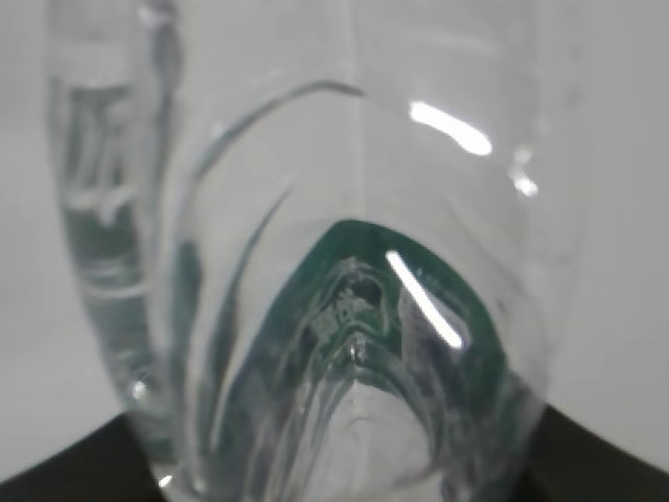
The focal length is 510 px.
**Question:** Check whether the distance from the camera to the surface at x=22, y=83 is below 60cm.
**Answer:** Yes

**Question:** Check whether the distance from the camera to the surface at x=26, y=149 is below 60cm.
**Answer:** Yes

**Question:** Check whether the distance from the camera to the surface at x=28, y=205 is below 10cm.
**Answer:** No

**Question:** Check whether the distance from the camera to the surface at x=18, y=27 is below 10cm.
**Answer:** No

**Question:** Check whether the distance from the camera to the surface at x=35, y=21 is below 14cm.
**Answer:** No

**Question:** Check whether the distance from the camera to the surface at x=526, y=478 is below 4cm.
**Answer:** No

